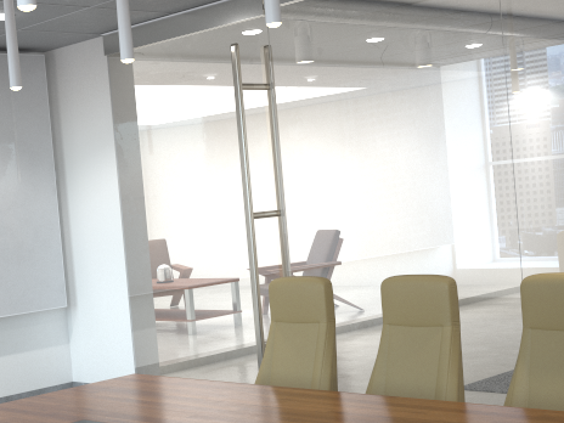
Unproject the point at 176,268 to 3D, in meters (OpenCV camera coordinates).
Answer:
(-0.92, 0.50, 9.44)

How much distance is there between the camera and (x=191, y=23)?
29.8ft

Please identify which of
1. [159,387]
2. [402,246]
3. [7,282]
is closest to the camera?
[159,387]

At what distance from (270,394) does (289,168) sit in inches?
133

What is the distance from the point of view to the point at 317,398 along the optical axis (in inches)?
205

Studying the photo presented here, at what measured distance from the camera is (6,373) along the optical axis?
1003cm

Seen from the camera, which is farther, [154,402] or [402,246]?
[402,246]

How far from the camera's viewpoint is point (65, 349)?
10.6m

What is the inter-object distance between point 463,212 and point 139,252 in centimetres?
339

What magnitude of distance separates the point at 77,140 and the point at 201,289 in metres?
2.14

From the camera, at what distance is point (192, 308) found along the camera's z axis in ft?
30.7

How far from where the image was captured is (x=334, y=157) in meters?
8.21

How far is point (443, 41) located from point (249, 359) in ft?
10.1

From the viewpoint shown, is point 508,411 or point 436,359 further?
point 436,359

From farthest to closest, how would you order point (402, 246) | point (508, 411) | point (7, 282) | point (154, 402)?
point (7, 282), point (402, 246), point (154, 402), point (508, 411)

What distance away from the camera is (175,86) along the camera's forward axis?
929cm

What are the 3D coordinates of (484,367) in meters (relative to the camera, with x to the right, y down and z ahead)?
(1.36, 1.06, 7.50)

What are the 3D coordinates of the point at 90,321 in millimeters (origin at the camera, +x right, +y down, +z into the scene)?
(-1861, 1073, 10358)

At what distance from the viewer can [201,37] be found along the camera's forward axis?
9052 millimetres

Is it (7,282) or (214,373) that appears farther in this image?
(7,282)

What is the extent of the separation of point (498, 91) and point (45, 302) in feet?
16.2

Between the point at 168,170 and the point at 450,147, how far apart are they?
284 centimetres

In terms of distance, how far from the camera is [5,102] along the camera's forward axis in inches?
391
